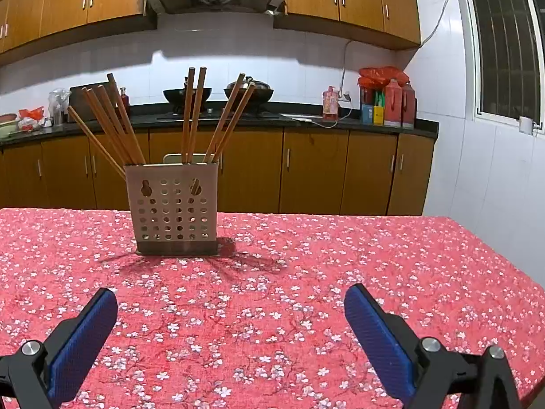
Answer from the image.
How wide is the beige perforated plastic utensil holder, so I know how far to open the claw, in cm? Round it. Tell me briefly.
That'd be about 13 cm.
Check which of the red floral cloth and the beige perforated plastic utensil holder is farther from the camera. Tell me briefly.
The beige perforated plastic utensil holder is deeper.
